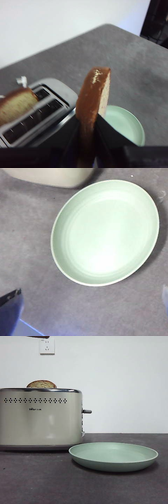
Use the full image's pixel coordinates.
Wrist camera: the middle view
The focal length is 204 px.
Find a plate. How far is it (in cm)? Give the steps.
Pixel: (105, 233)
Edges: (56, 265), (153, 200)
Apparent span = √((153 - 56)² + (265 - 200)²) = 117 px
Physical span ≈ 19.7 cm
Distance from the camera = focal length × physical span / apparent span = 204 × 19.7 / 117 = 34.3 cm
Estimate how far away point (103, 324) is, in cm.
32.7
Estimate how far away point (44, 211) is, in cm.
44.8
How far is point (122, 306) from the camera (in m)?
0.32
